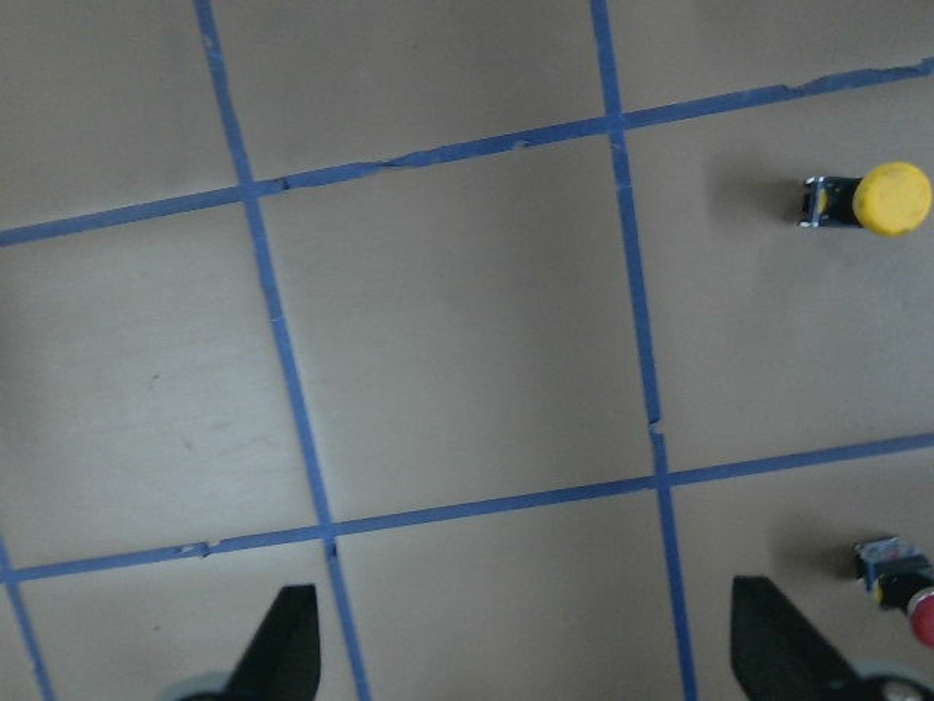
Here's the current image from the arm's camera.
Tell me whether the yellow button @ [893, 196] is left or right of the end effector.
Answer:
right
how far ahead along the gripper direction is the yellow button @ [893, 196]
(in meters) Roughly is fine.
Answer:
0.21
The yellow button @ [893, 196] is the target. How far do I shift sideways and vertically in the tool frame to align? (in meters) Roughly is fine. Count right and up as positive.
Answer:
(0.21, 0.12)
